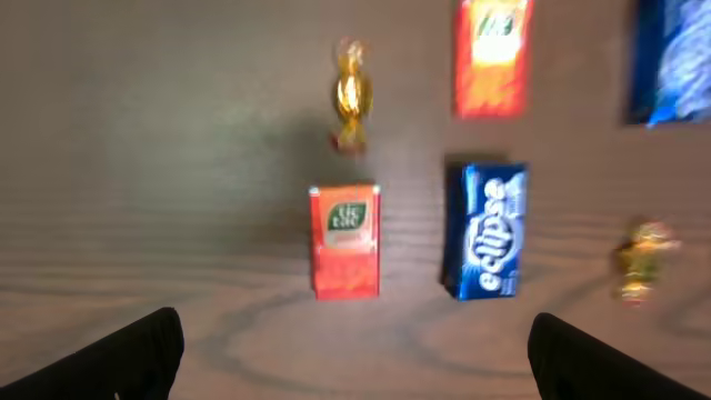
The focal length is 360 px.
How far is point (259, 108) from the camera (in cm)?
18.9
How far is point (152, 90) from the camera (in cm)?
18.1
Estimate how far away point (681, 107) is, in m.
0.199
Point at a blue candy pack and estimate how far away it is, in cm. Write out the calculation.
Pixel: (484, 185)
Edge pixels: (482, 298), (487, 164)
Size in the image = sqrt((487 - 482)^2 + (298 - 164)^2) = 134 px
Physical size: about 7.2 cm
Depth = focal length * physical size / size in the image = 360 * 7.2 / 134 = 19.3 cm
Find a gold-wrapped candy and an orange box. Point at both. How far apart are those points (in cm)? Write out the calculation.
Gold-wrapped candy: at (353, 89), depth: about 18.6 cm
Orange box: at (347, 205), depth: about 18.8 cm
Offset in the image plane: about 6.0 cm
Depth offset = 18.8 - 18.6 = 0.2 cm
Straight-line distance = sqrt(offset in the image plane^2 + depth offset^2) = sqrt(6.0^2 + 0.2^2) = 6.0 cm
